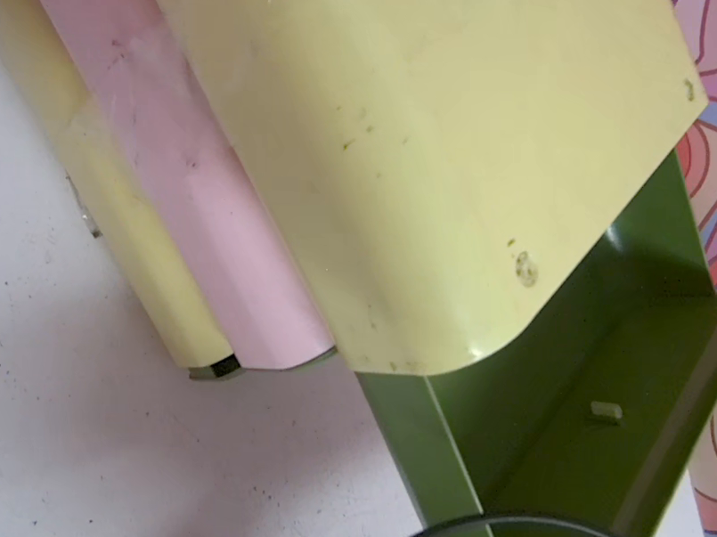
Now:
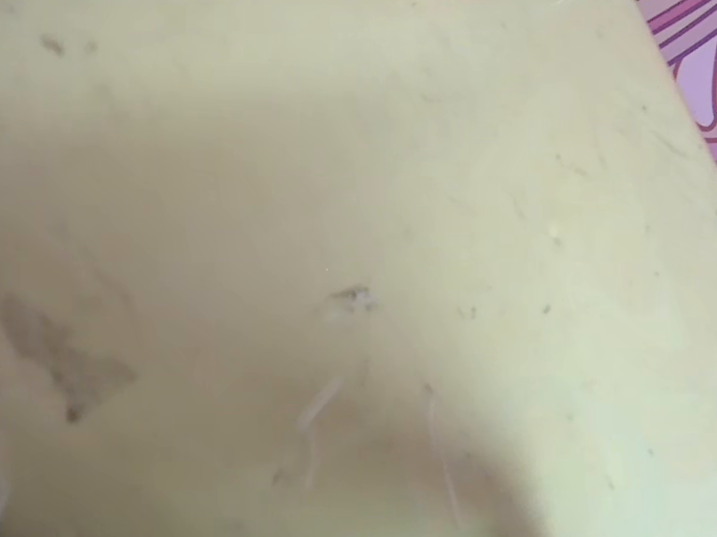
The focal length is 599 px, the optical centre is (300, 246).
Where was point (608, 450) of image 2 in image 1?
[547, 39]
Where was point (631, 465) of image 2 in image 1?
[560, 56]
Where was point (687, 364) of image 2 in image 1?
[609, 39]
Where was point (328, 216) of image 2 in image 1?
out of view
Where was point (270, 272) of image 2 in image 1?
out of view
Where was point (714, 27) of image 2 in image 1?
out of view
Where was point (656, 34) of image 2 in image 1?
out of view
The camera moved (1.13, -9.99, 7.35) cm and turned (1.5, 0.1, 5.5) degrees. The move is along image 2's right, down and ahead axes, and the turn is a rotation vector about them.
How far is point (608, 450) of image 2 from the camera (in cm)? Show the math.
Match in image 1: (547, 39)
Lens distortion: small, but non-square pixels can throw off triangulation
Estimated depth ≈ 11.5 cm
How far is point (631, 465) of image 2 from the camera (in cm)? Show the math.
Match in image 1: (560, 56)
Lens distortion: small, but non-square pixels can throw off triangulation
Estimated depth ≈ 11.8 cm
